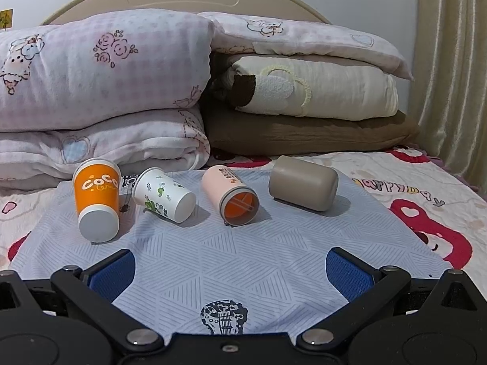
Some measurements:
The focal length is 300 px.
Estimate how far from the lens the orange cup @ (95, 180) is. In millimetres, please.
Looks like 413 mm.

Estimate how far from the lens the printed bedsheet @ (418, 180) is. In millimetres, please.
Looks like 649 mm.

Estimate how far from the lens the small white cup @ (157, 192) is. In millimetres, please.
Looks like 424 mm.

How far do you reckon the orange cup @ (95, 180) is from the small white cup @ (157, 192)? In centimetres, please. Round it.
Close to 10 cm.

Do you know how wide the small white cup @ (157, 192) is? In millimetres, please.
Somewhere near 55 mm.

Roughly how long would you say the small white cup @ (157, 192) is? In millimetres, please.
It comes to about 98 mm.

